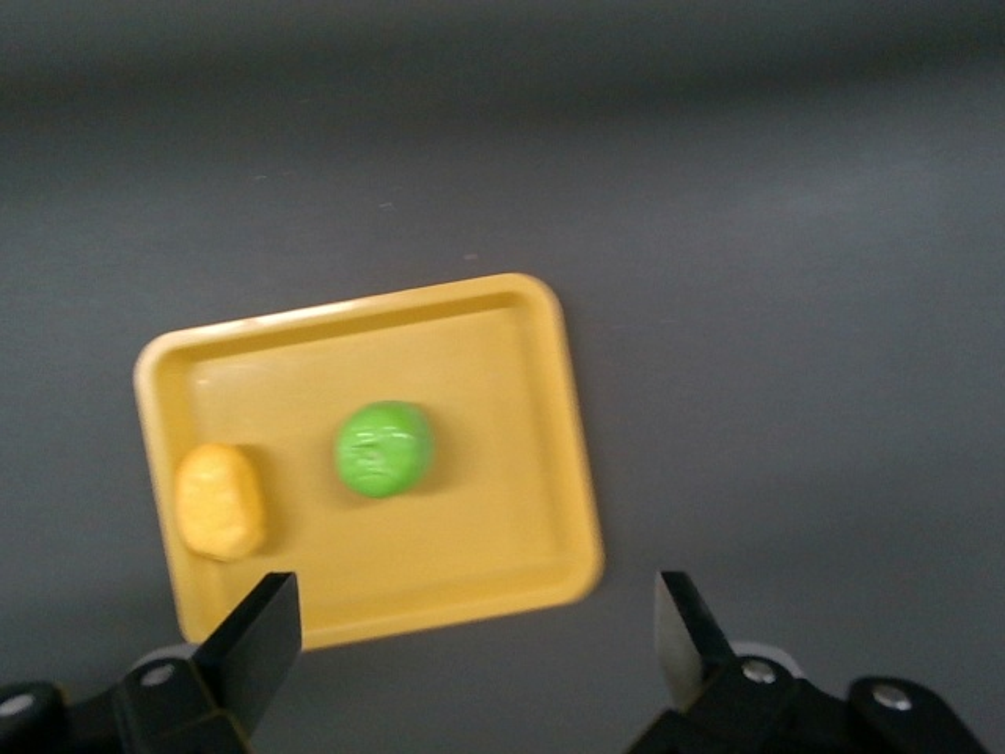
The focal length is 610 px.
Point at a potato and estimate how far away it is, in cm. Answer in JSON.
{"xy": [220, 500], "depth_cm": 45.3}
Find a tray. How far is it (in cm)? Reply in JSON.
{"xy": [520, 472], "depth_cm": 50.3}
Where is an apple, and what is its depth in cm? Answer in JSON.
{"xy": [387, 450], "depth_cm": 43.5}
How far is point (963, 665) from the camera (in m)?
0.515
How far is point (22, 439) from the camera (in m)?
0.495
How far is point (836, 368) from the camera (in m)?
0.510
